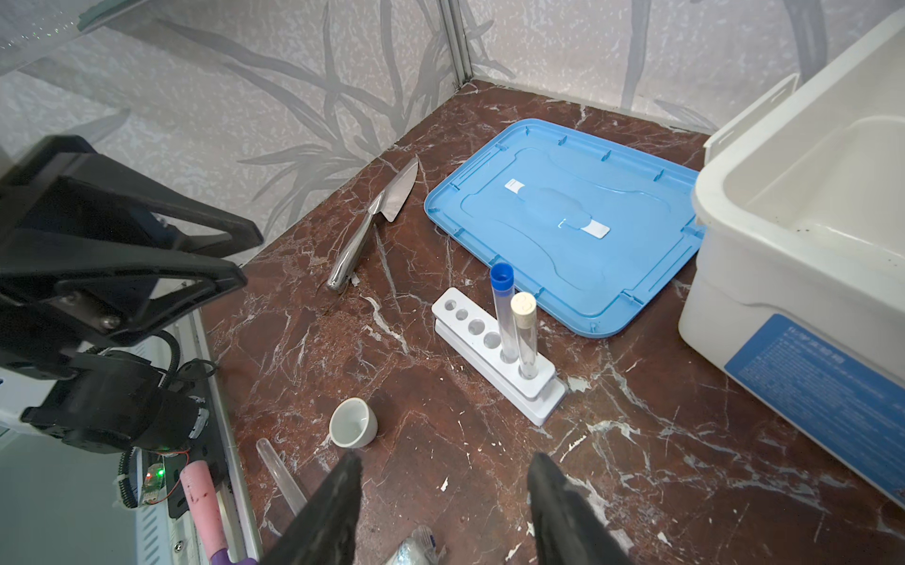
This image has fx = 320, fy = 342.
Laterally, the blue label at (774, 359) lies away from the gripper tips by 23.0cm right.
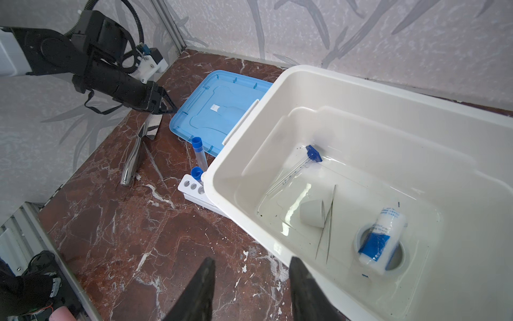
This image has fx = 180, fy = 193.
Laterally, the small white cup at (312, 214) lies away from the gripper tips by 11.1cm right.
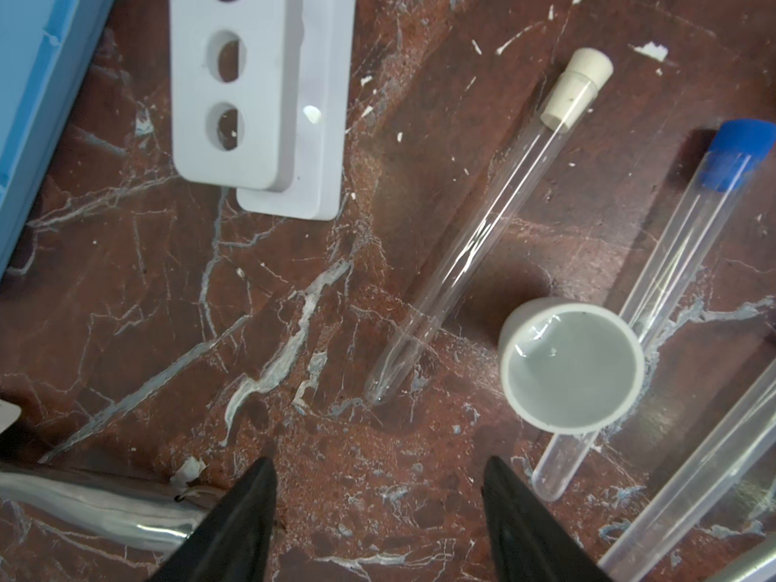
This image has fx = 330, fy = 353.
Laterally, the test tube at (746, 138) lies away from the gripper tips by 12.6cm right.
